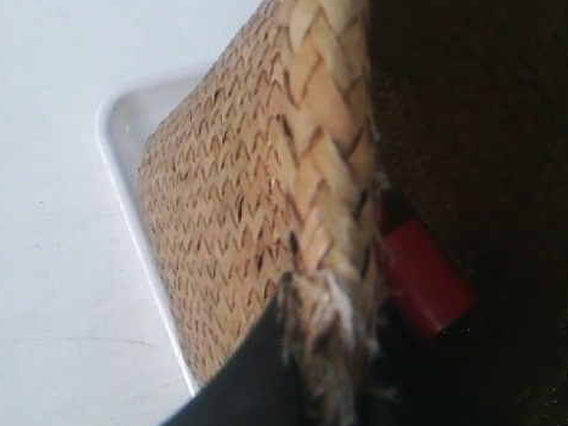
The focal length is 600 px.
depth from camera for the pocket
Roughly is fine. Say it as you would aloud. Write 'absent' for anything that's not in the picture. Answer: absent
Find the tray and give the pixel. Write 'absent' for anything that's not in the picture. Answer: 119,134
